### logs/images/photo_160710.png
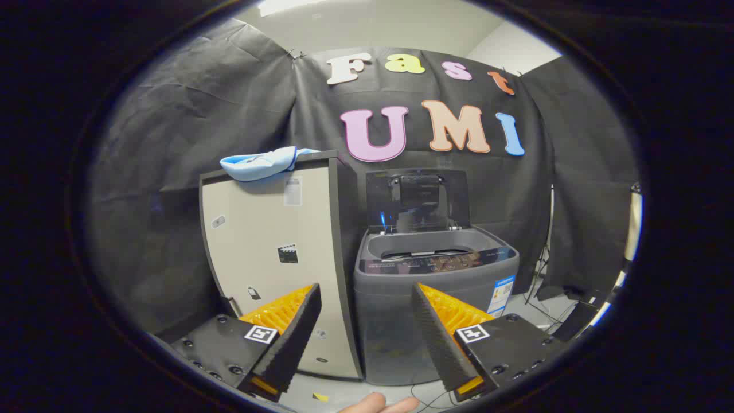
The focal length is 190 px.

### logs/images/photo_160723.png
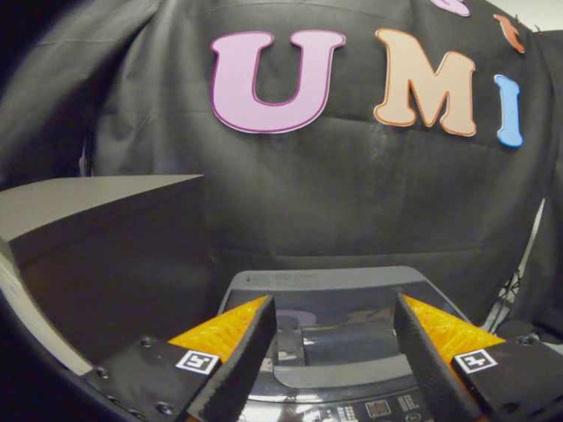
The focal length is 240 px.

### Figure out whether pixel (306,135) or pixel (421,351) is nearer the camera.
pixel (421,351)

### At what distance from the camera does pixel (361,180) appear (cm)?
46.0

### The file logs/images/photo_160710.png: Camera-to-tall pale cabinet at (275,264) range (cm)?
32.1

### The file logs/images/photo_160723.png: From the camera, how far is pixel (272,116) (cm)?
42.6

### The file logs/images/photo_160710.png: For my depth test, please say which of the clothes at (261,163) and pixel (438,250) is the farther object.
pixel (438,250)

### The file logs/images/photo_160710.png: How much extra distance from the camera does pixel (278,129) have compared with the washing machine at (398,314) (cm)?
36.5

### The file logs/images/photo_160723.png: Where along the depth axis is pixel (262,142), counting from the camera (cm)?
44.9

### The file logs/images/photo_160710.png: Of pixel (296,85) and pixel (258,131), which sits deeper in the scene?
pixel (296,85)

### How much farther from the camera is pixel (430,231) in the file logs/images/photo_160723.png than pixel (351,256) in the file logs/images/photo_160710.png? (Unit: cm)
8.7

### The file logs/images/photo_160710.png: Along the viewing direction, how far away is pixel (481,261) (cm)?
32.6

